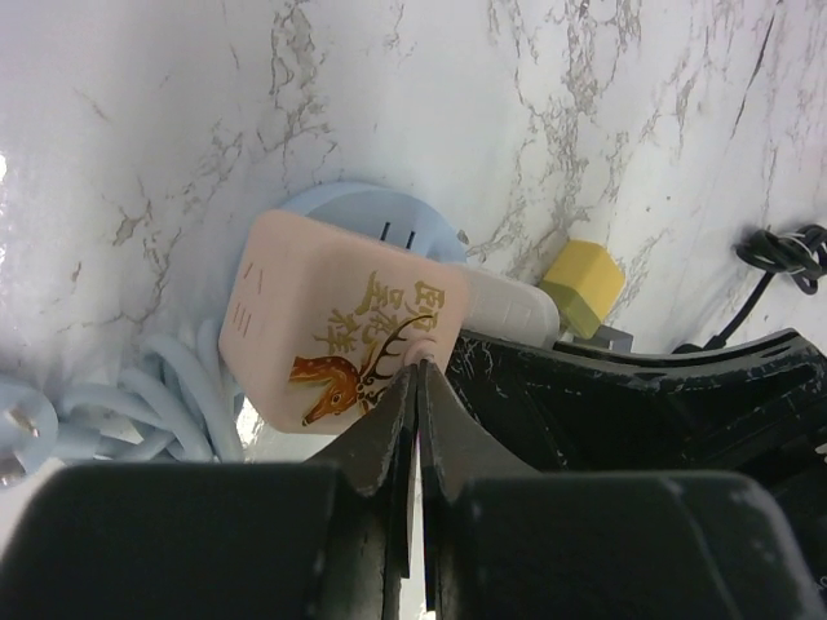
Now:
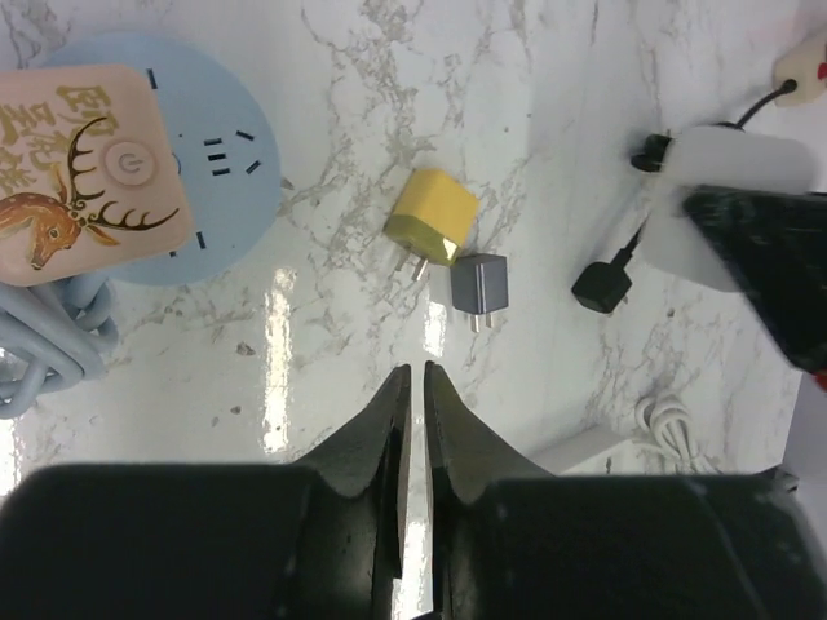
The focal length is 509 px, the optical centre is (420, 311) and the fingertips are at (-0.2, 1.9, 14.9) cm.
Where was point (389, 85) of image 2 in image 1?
[568, 154]
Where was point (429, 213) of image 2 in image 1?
[586, 290]
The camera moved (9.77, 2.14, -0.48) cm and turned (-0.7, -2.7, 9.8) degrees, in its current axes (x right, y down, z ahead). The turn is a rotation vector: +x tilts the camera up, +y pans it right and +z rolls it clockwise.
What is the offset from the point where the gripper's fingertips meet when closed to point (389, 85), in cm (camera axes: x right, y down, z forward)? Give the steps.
Match in image 1: (568, 154)
Lens distortion: small
With the camera's turn undone = (568, 154) rotated by (0.7, 2.7, -9.8) degrees = (565, 120)
Disparity in x = 565 - 389 = 176 px
Pixels from centre = 565 - 420 = 145 px
Depth = (focal length · move right - pixels from centre · move ahead) / disparity = (509 · 9.77 - 145 · (-0.48)) / 176 = (4972.93 - (-69.6)) / 176 = 5042.53 / 176 = 28.7 cm
Right of the camera = (x - centre x) · depth / focal length = (389 - 420) · 28.7 / 509 = -1.7 cm
Down from the camera = (y - centre y) · depth / focal length = (85 - 311) · 28.7 / 509 = -12.7 cm
From the fingertips = (right, down, depth) - fingertips = (-1.7, -12.7, 28.7) - (-0.2, 1.9, 14.9) = (-1.5, -14.6, 13.8) cm
Would closing now pinch that exact spot? no
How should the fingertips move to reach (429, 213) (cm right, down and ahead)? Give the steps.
Match in image 1: (586, 290)
Lens distortion: small
With the camera's turn undone = (586, 290) rotated by (0.7, 2.7, -9.8) degrees = (606, 253)
Disparity in x = 606 - 429 = 177 px
Pixels from centre = 606 - 420 = 186 px
Depth = (focal length · move right - pixels from centre · move ahead) / disparity = (509 · 9.77 - 186 · (-0.48)) / 177 = (4972.93 - (-89.28)) / 177 = 5062.21 / 177 = 28.6 cm
Right of the camera = (x - centre x) · depth / focal length = (429 - 420) · 28.6 / 509 = 0.5 cm
Down from the camera = (y - centre y) · depth / focal length = (213 - 311) · 28.6 / 509 = -5.5 cm
From the fingertips = (right, down, depth) - fingertips = (0.5, -5.5, 28.6) - (-0.2, 1.9, 14.9) = (0.7, -7.4, 13.7) cm
Would closing now pinch that exact spot? no
